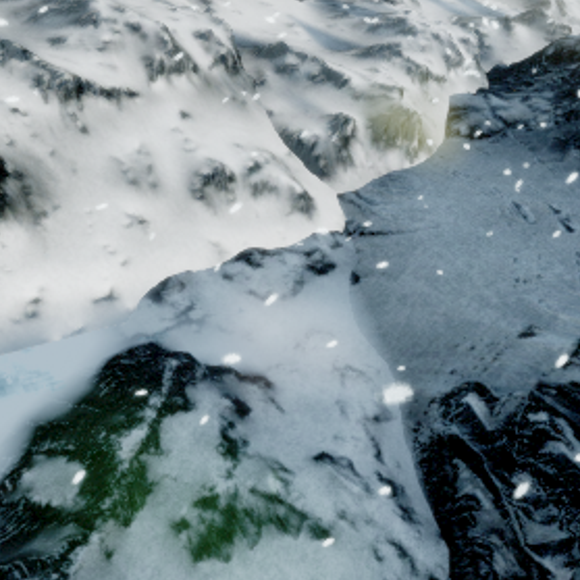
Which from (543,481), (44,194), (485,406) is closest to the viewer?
(543,481)

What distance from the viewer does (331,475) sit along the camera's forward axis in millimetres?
4393

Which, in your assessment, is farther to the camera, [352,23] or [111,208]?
[352,23]

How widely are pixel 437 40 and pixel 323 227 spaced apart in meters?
4.54

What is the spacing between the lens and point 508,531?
4.09 m

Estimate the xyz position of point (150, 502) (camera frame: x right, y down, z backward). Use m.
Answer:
(-0.73, 1.12, -3.87)

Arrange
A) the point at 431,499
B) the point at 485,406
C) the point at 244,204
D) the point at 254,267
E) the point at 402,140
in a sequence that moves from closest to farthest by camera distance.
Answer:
1. the point at 431,499
2. the point at 485,406
3. the point at 254,267
4. the point at 244,204
5. the point at 402,140

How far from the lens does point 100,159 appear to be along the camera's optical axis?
19.1 feet

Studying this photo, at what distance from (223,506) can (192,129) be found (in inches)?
149

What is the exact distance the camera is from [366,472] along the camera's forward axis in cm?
452

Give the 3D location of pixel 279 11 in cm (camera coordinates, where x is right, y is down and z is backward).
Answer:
(-13, -415, -955)

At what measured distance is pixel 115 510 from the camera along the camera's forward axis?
12.3ft

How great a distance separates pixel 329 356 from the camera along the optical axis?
538 centimetres

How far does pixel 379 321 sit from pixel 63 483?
9.46 feet

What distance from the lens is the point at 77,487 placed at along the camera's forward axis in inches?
152

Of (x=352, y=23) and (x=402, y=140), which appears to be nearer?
(x=402, y=140)

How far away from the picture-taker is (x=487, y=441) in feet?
15.2

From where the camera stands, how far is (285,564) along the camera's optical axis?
3964 mm

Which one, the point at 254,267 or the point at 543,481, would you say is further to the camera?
the point at 254,267

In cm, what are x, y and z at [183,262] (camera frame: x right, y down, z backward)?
(-86, -26, -577)

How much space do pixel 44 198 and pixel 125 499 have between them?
2.62 meters

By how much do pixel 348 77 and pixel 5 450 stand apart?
218 inches

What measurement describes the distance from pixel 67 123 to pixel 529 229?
15.2 feet
